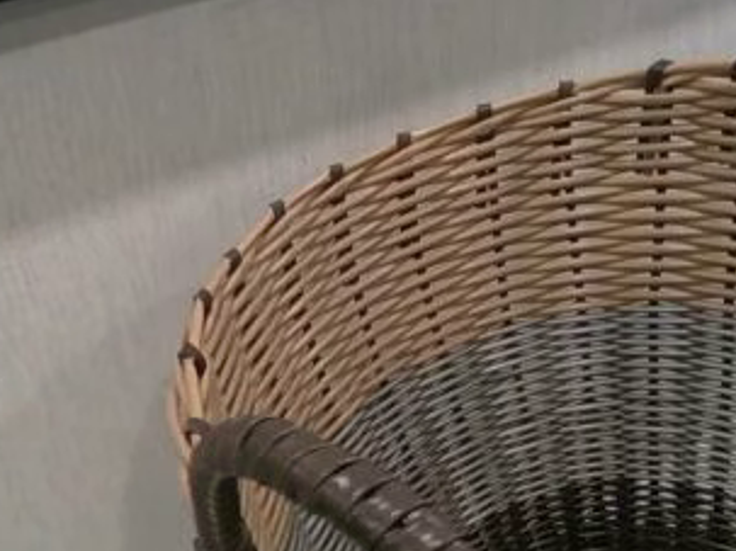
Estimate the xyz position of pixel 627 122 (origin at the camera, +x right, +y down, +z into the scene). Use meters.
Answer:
(0.127, -0.074, 0.483)

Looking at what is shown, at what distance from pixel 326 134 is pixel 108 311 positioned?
0.16 metres

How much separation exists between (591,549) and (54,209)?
377 millimetres

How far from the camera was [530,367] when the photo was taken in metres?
0.54

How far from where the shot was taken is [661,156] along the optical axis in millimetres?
486

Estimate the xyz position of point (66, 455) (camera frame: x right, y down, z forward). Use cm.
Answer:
(-18.1, 10.8, 55.6)

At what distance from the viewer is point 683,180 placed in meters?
0.49

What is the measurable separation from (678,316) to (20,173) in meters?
0.35

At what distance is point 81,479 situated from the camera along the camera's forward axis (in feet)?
1.86

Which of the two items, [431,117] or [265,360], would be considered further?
[431,117]

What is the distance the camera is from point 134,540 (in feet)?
2.00

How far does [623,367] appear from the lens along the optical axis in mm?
542

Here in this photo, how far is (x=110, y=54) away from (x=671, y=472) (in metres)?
0.39

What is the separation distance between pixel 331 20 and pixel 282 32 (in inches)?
1.19

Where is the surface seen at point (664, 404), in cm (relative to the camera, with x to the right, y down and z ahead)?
(16.7, 7.3, 54.7)

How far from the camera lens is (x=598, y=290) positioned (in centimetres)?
52.2

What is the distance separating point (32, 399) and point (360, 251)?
211 millimetres

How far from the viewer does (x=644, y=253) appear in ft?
1.67

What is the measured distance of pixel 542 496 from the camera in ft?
1.89
